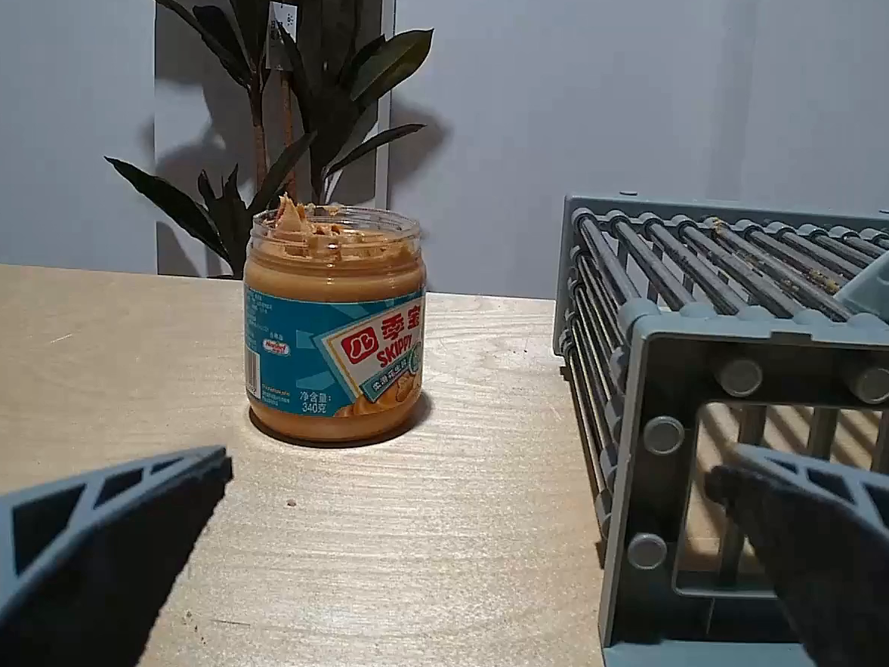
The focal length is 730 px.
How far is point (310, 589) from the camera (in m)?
0.21
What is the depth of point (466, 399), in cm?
34.4
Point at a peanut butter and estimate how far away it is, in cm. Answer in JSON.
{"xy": [332, 305], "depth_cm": 27.6}
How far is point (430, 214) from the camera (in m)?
1.81
